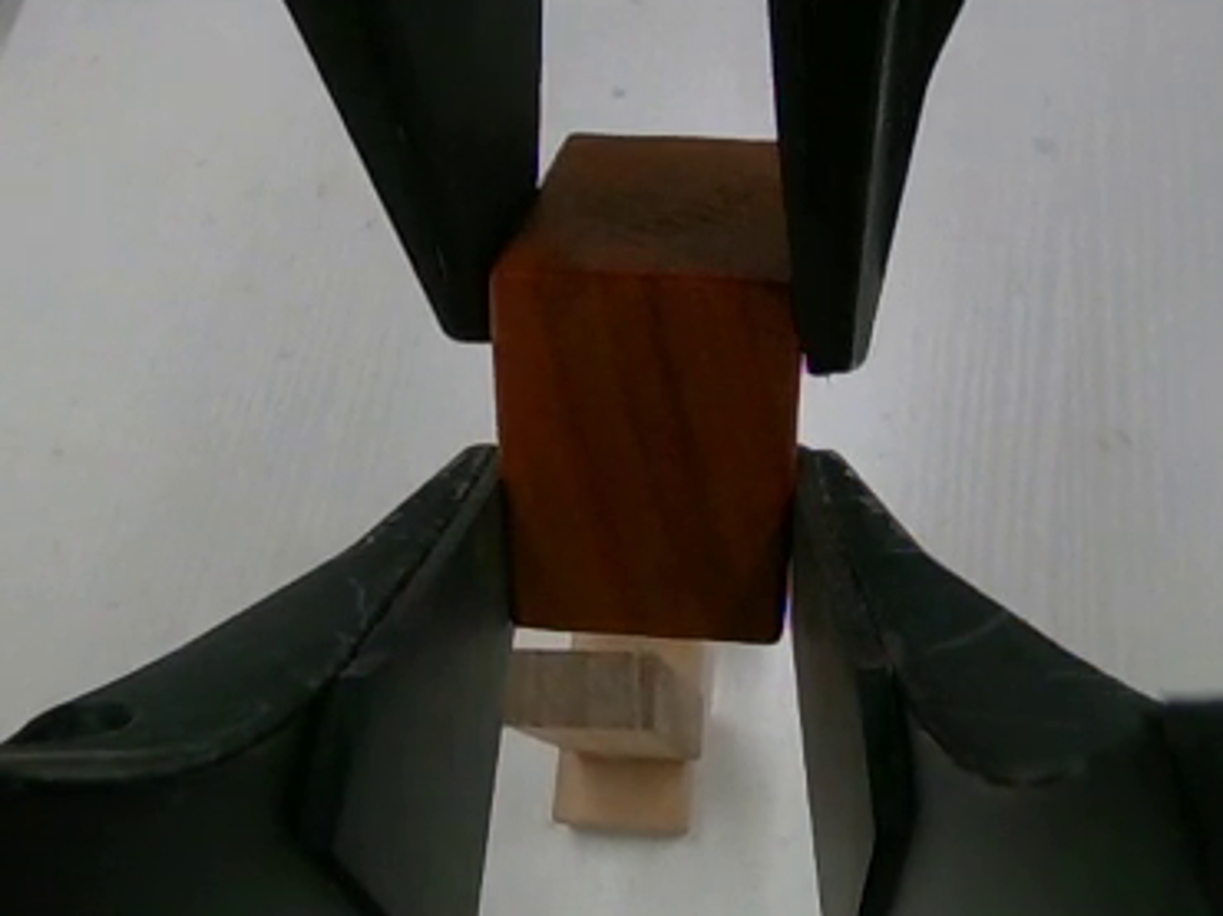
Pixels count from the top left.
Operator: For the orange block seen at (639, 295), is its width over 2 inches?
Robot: Nope.
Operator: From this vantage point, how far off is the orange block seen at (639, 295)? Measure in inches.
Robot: In this image, the depth of the orange block seen at (639, 295) is roughly 4.7 inches.
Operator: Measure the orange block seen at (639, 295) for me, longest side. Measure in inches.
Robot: In the real world, the longest dimension of the orange block seen at (639, 295) is about 2.2 inches.
